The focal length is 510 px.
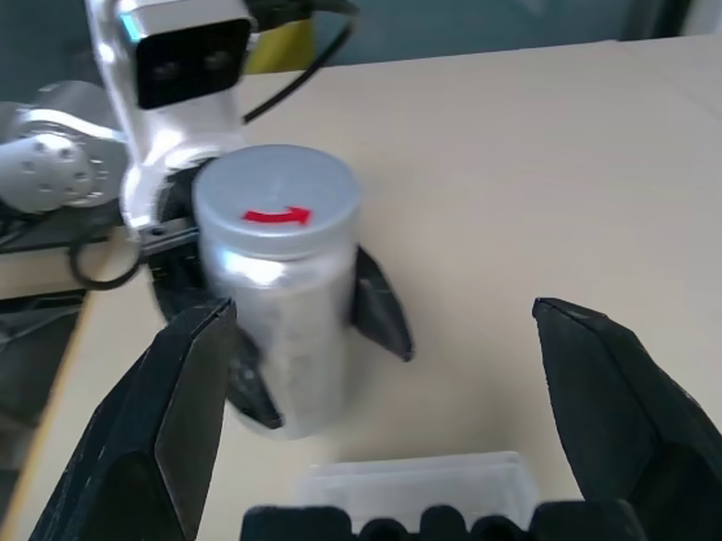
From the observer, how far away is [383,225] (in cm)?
42.5

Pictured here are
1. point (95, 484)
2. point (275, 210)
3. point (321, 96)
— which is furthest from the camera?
point (321, 96)

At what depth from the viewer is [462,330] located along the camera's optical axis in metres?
0.34

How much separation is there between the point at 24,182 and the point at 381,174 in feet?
1.01

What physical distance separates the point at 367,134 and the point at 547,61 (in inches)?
11.85

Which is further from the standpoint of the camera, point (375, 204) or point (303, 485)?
point (375, 204)

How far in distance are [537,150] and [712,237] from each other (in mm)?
173

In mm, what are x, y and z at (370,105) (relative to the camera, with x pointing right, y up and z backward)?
(9, 194, -608)

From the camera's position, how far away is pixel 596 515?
2.39 inches

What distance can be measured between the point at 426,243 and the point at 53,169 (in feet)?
0.85

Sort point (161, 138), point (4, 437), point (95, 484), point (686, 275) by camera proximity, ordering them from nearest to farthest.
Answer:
point (95, 484) < point (161, 138) < point (686, 275) < point (4, 437)

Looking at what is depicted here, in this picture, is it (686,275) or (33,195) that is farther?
(686,275)

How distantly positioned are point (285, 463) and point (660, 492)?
22.5 centimetres

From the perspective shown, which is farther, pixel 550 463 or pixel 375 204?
pixel 375 204

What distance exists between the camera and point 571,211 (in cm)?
42.7

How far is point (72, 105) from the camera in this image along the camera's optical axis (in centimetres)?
24.6

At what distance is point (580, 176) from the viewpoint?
466 mm

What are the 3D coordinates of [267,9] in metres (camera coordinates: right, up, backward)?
(-0.035, 0.096, -0.189)

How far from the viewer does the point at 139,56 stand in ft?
0.55

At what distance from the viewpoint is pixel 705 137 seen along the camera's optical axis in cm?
51.0

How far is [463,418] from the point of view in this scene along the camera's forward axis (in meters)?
0.29

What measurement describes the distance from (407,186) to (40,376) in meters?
1.29

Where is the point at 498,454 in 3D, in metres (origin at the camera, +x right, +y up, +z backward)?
(0.070, -0.094, -0.260)
